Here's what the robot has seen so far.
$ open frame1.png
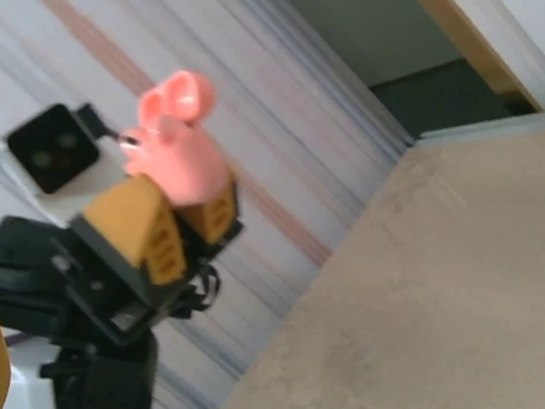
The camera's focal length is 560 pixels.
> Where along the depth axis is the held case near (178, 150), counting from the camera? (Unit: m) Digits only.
0.222
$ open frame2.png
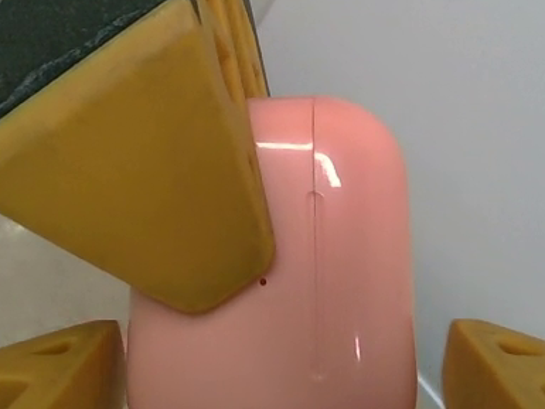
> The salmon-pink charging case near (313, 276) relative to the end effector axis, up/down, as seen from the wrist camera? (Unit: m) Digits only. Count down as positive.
-0.020
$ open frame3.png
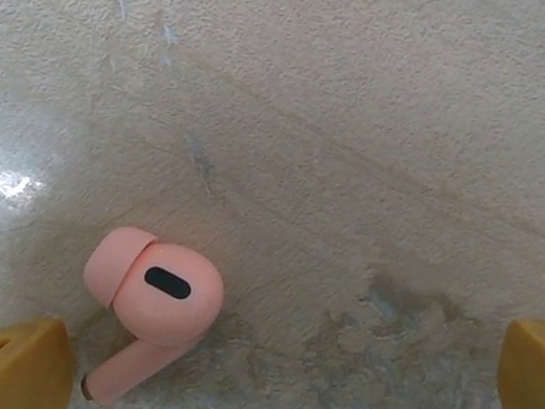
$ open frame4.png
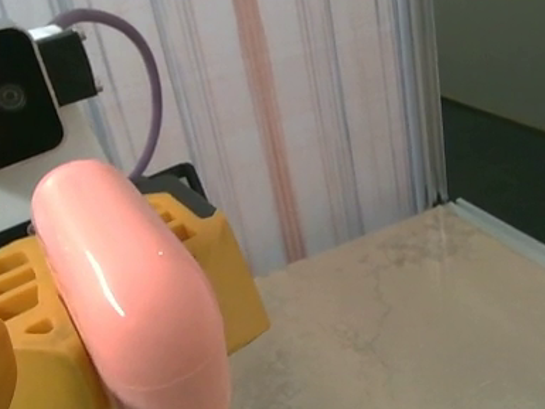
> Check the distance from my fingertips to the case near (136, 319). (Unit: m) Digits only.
0.027
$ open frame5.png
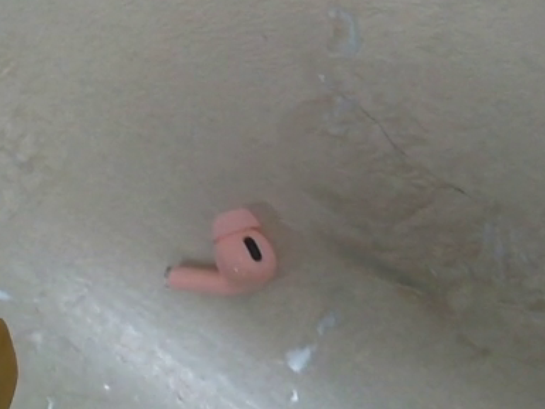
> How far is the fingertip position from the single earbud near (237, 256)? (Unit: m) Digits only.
0.050
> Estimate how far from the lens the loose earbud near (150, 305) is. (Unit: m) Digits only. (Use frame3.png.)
0.084
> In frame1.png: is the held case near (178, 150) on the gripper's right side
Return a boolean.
False
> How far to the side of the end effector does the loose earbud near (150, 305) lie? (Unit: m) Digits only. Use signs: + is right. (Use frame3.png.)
-0.022
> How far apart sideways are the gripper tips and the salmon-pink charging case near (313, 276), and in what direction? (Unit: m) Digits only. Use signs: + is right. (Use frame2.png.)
+0.003
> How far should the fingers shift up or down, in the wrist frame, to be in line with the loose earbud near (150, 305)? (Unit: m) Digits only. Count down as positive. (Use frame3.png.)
-0.014
